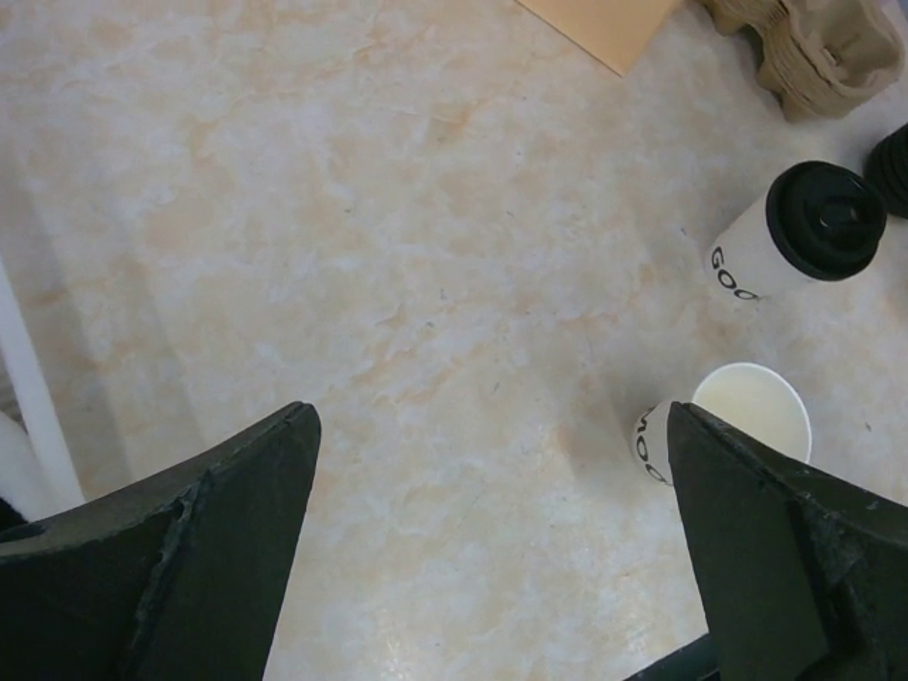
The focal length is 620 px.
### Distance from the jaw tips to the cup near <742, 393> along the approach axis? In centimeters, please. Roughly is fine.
Estimated 16cm.

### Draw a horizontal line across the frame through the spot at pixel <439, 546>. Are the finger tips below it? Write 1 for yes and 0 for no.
0.

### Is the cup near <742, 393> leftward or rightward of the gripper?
Right.

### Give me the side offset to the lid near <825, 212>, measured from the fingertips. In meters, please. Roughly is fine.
Roughly 0.23m right for the lid near <825, 212>.

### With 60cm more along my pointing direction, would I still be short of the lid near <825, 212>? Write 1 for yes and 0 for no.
0

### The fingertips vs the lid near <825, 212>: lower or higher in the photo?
The fingertips are lower in the photo.

